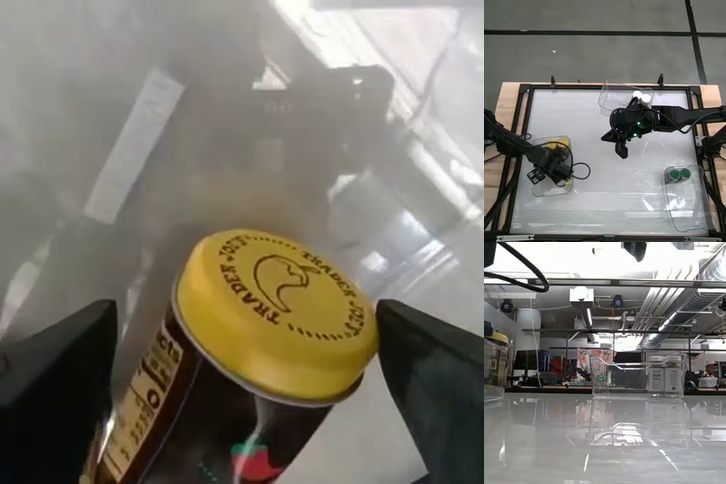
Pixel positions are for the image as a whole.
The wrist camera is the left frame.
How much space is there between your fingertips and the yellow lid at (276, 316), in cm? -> It measures 2.1 cm.
